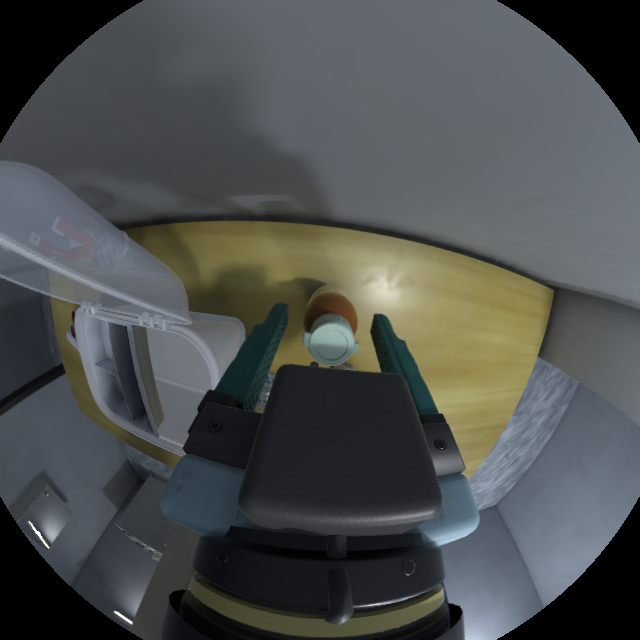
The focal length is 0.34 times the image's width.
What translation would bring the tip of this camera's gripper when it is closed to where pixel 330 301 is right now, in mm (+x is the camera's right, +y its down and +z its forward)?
(-1, -11, -21)

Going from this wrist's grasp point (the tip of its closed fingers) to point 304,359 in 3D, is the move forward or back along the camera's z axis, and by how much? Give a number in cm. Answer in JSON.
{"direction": "forward", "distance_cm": 8.9}

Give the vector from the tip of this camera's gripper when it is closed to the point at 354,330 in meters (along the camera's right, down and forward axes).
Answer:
(0.016, 0.009, -0.020)

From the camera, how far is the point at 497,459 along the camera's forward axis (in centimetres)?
126.7

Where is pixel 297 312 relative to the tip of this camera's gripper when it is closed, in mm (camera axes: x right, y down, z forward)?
(-33, -7, 75)

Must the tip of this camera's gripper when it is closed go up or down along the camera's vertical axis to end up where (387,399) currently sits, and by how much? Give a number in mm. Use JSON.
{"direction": "down", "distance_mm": 18}

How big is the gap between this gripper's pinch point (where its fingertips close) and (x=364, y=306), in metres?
0.082

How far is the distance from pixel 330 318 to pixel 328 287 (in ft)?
0.276

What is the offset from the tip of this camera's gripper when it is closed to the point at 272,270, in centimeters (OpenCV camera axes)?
(-6.0, -5.3, 6.4)

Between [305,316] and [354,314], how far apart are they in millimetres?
34

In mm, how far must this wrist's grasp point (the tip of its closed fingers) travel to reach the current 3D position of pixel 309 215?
115

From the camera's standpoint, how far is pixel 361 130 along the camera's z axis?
0.053 metres

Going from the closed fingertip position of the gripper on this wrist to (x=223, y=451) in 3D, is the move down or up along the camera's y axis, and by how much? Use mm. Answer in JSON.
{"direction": "down", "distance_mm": 36}

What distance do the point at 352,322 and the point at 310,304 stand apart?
3.4cm

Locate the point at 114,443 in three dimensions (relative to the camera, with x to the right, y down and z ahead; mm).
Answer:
(-2191, 1317, 1337)

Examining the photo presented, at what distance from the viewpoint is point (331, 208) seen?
17.0cm

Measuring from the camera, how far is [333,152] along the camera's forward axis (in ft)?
0.238

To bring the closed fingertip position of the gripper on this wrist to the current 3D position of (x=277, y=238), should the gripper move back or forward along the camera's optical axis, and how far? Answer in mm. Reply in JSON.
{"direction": "forward", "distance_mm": 55}

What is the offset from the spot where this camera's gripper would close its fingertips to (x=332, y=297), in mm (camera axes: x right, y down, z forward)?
(1, -14, -15)

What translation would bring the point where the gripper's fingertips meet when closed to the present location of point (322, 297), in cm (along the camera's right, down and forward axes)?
(-0.6, -1.5, -1.3)
